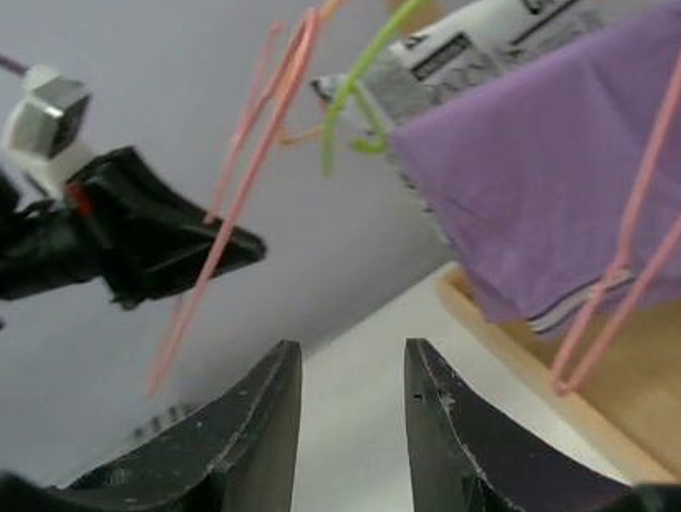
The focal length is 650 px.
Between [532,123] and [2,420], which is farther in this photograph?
[2,420]

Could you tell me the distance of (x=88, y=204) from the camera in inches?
16.81

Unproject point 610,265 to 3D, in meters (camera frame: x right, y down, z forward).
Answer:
(0.233, 0.009, 0.550)

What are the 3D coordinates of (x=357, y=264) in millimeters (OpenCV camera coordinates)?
(27, 13, 1022)

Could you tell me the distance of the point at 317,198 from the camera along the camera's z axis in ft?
3.108

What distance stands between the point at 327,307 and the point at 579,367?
1.395 ft

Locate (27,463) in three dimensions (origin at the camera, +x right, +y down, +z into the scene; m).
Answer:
(-0.455, 0.301, 0.952)

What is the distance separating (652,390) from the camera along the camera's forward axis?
0.671m

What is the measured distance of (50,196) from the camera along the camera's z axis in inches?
17.17

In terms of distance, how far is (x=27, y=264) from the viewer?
0.459 metres

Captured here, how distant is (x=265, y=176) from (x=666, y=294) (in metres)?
0.536

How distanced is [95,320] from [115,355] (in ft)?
0.210

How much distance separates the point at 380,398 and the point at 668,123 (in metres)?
0.486

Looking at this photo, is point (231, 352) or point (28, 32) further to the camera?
point (231, 352)

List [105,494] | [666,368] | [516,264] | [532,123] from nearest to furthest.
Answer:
[105,494] → [532,123] → [516,264] → [666,368]

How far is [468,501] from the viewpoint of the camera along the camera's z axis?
66 millimetres

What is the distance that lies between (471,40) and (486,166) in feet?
0.439

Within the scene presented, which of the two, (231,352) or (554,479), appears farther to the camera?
(231,352)

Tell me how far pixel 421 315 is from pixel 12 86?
22.96 inches

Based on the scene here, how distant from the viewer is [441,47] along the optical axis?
576 mm

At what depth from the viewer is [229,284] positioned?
0.953m

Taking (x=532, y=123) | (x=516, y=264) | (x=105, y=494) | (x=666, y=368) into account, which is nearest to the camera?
(x=105, y=494)

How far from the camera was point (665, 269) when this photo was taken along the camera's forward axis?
552 mm
